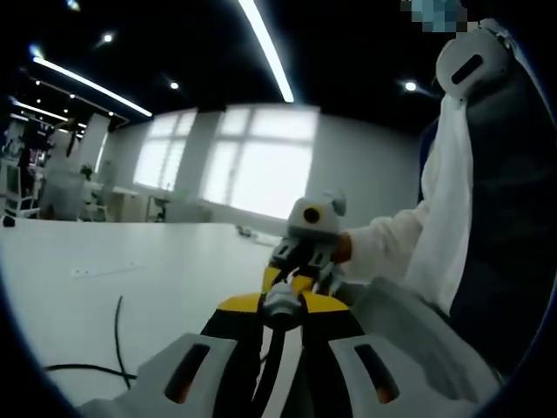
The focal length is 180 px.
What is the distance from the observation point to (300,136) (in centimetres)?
252.2

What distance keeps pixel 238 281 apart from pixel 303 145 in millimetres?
2267

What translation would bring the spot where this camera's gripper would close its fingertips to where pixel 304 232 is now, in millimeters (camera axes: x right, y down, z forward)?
(32, -28, 160)

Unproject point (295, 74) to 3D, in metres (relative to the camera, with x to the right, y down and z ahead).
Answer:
(0.200, -1.864, 2.003)

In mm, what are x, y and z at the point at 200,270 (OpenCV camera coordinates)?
(-314, 230, 651)

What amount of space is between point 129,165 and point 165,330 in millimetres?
4832

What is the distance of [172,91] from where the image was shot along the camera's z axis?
255.3 cm

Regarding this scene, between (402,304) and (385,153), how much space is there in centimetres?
257.9

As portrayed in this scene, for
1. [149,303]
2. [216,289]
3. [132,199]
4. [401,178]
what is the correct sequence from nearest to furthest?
1. [149,303]
2. [216,289]
3. [401,178]
4. [132,199]

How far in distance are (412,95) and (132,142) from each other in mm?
5810

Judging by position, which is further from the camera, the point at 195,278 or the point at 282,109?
the point at 282,109

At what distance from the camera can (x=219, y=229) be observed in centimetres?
169.8

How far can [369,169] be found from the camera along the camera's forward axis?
226.6 centimetres

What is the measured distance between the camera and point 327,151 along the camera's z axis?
94.39 inches

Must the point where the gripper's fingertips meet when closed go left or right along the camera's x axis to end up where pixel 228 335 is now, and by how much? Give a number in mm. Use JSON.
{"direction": "left", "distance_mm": 24}

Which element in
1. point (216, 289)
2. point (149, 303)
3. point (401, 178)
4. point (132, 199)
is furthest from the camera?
point (132, 199)

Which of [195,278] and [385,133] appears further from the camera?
[385,133]

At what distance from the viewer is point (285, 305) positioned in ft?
0.286

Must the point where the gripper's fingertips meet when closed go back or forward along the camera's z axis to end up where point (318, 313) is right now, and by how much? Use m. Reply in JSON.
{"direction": "back", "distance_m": 0.035}

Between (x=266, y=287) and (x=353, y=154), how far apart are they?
2.511m

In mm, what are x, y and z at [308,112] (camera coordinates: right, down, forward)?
(422, -1503, 2506)

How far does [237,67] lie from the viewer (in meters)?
2.027

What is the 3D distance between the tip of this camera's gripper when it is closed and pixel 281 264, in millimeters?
123

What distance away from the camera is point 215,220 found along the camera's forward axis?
2.790 m

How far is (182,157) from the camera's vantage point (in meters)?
2.954

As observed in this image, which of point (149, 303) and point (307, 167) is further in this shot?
point (307, 167)

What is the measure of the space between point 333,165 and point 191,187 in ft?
7.599
